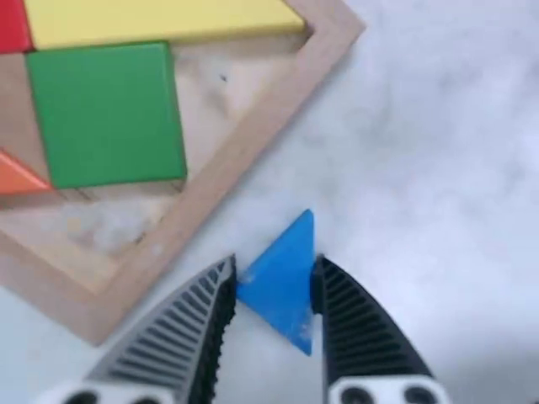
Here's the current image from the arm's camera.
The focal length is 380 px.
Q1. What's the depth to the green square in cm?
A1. Approximately 9.9 centimeters.

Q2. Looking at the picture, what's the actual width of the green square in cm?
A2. Close to 3.5 centimeters.

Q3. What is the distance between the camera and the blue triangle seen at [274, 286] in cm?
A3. Its depth is about 10.5 centimeters.

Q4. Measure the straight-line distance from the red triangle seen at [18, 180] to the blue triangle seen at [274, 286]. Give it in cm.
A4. It's about 7.6 centimeters.

